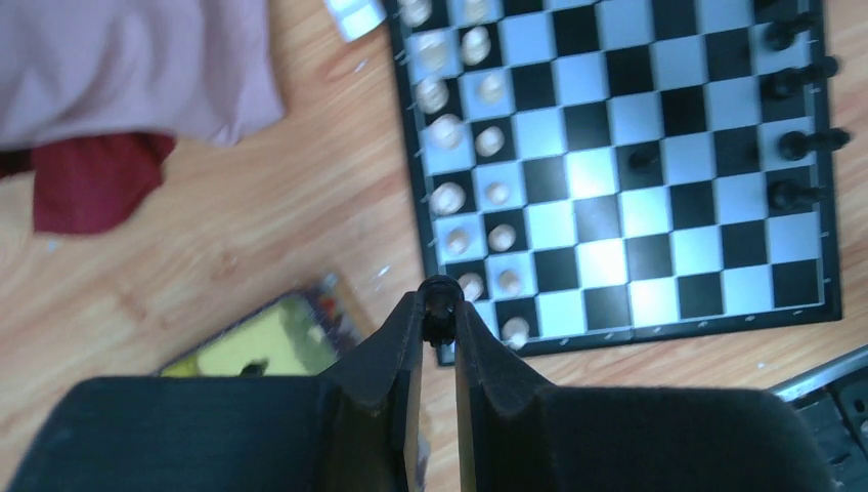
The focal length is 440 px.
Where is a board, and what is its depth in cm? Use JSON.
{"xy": [655, 255], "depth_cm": 30.5}
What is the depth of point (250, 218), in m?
0.340
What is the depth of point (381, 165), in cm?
32.8
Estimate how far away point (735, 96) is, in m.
0.289
